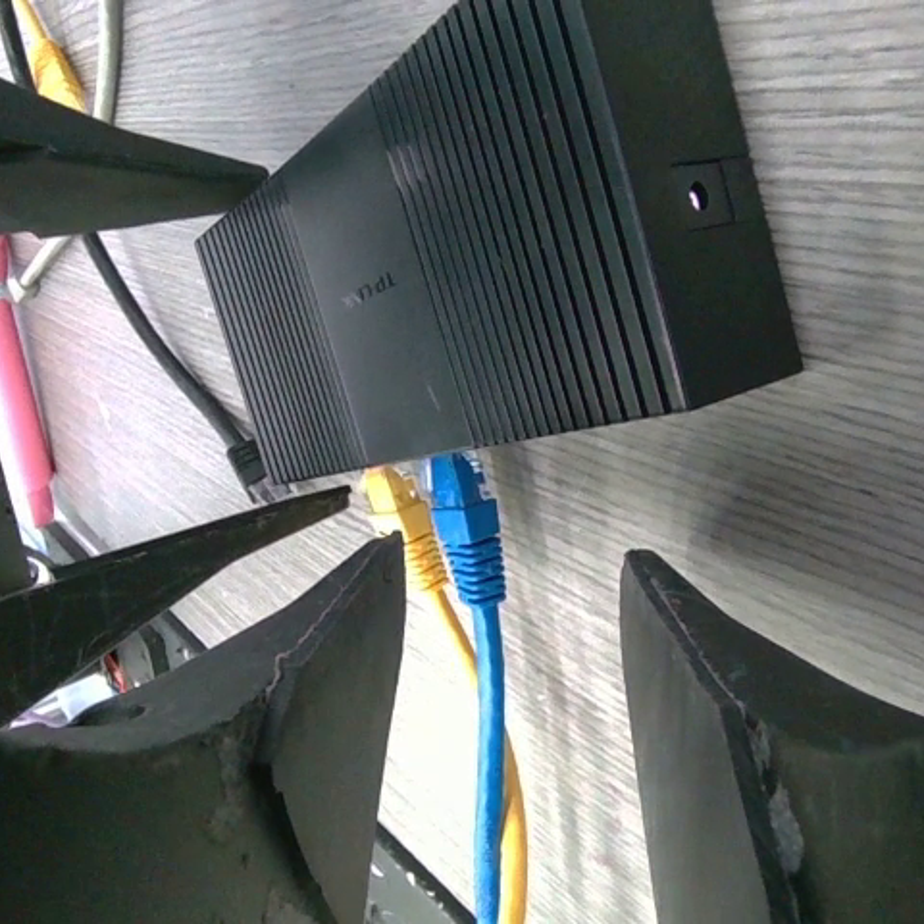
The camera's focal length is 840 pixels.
By my estimate, the blue plug seen at (x=464, y=520) is seven inches from the camera.
